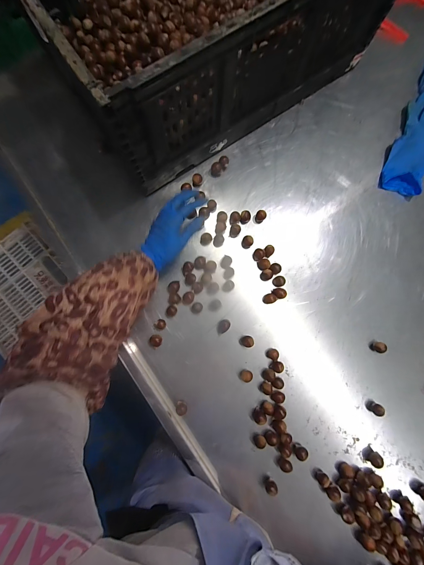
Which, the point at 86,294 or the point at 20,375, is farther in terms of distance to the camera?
the point at 86,294

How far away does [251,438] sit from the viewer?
0.447 metres

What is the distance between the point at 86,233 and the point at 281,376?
486 millimetres

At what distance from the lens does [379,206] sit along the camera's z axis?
0.511 meters

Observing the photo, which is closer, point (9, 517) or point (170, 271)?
point (9, 517)

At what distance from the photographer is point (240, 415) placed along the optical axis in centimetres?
44.9

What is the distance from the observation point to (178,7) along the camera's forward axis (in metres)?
0.479

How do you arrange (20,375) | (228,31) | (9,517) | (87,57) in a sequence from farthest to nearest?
1. (87,57)
2. (228,31)
3. (20,375)
4. (9,517)

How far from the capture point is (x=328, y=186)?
0.518 m

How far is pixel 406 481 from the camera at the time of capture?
17.44 inches

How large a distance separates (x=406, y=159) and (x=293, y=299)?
0.400 m

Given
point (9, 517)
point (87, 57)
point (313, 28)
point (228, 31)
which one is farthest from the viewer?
point (87, 57)

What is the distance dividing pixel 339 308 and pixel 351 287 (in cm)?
5.4

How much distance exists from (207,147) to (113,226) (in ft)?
0.834

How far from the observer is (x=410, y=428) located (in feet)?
1.484

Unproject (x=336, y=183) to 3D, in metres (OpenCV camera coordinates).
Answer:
(0.274, -0.218, 0.519)

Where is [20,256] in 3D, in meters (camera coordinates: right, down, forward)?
(-0.582, -0.080, 0.719)

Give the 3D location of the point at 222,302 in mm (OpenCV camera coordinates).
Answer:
(20, 39, 469)

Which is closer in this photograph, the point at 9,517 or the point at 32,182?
the point at 9,517

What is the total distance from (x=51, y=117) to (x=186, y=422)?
2.265ft

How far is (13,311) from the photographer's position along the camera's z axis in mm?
710

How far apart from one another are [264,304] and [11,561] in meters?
0.421

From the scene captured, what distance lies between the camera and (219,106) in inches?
16.33
